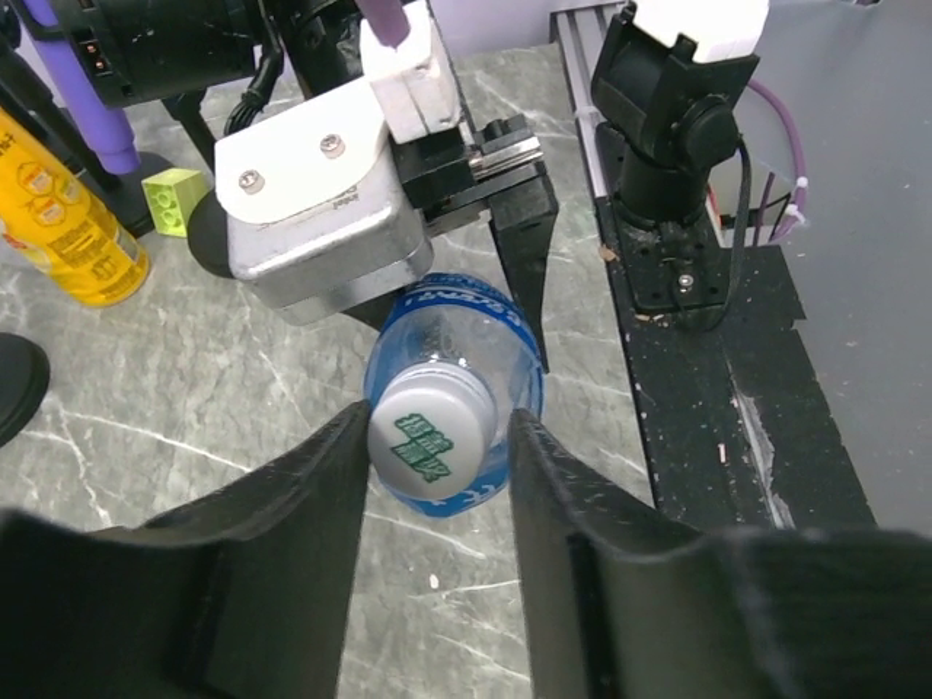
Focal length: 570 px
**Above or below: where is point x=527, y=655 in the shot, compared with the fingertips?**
below

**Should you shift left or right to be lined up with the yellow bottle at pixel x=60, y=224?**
left

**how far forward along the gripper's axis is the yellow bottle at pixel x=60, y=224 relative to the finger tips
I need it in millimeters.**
~240 mm

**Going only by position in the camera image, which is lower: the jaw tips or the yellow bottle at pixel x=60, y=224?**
the jaw tips

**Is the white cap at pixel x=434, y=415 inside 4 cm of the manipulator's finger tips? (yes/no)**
yes

